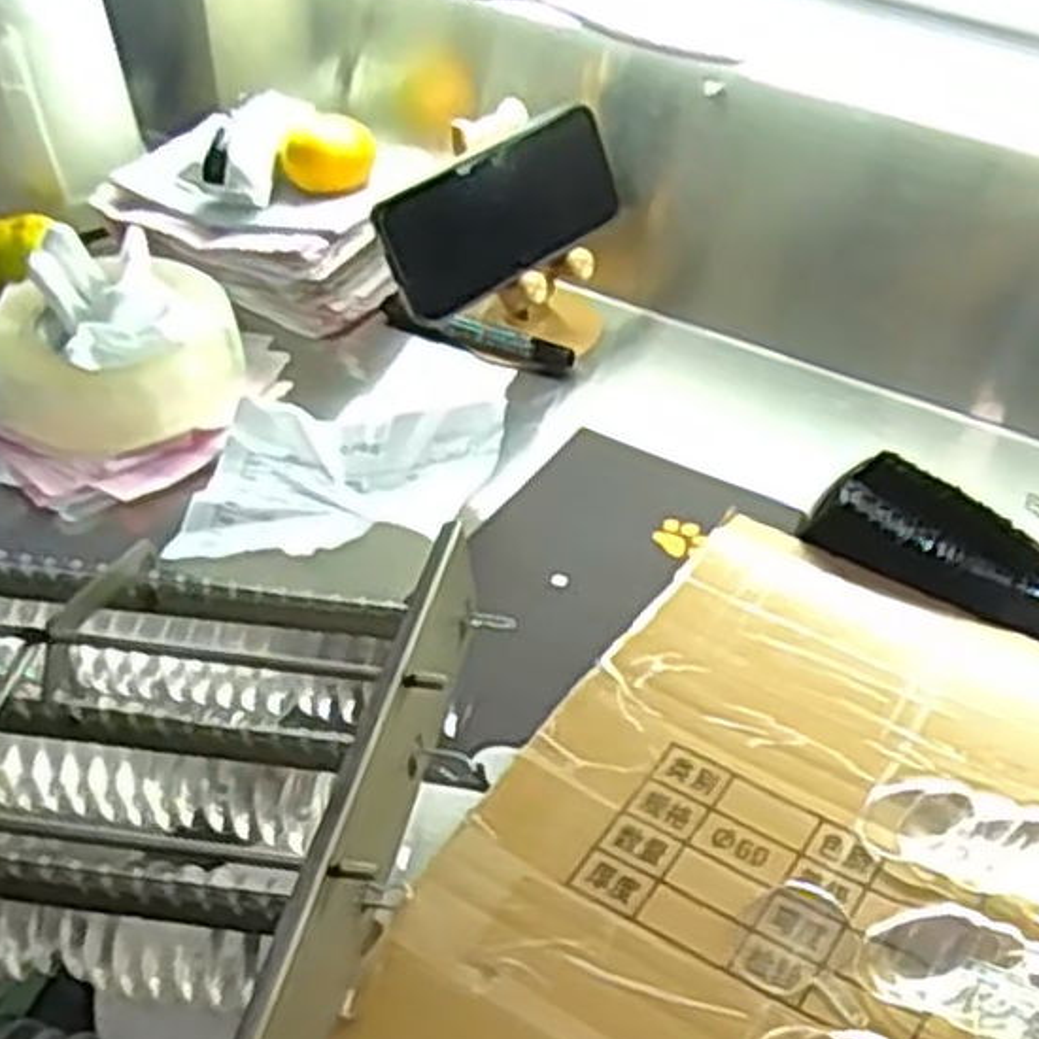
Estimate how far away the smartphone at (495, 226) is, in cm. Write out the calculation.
Edge pixels: (390, 273), (608, 157)
True size across the line of sight ~ 14.9 cm
Size in pixels = sqrt((608 - 390)**2 + (273 - 157)**2) = 247 px
Focal length ~ 1310 px
Depth = focal length * true size / size in pixels = 1310 * 14.9 / 247 = 79.0 cm
